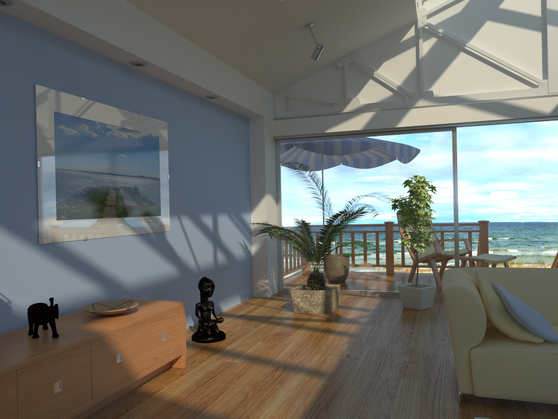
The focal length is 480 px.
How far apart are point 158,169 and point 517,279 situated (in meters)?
2.82

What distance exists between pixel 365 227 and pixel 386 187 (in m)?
0.55

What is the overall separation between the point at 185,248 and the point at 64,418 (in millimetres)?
2241

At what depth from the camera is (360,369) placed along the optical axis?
3228 mm

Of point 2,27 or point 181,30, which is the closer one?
point 2,27

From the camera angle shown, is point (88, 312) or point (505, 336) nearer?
point (505, 336)

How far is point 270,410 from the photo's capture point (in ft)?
8.56

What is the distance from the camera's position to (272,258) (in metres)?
6.07

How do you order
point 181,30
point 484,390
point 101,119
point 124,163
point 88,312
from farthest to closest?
point 181,30
point 124,163
point 101,119
point 88,312
point 484,390

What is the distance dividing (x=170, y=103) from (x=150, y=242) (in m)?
1.25

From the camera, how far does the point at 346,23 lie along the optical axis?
5034 mm

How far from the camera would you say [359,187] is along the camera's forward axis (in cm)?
594

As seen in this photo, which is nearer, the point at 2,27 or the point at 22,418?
the point at 22,418

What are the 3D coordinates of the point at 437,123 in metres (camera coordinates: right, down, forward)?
(1.81, -0.99, 5.51)

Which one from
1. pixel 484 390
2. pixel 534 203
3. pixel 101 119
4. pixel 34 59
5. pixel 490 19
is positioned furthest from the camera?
pixel 534 203

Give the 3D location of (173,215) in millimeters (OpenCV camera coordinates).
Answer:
(-931, 50, 4247)

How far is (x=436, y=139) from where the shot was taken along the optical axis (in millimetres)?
5632

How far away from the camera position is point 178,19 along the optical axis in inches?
150

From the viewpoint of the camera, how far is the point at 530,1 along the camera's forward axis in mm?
5277

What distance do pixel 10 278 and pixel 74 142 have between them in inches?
37.4

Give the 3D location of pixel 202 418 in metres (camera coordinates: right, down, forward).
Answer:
(-0.40, 1.09, 2.53)

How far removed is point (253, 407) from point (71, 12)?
8.23 feet

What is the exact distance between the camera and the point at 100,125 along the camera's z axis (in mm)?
3362
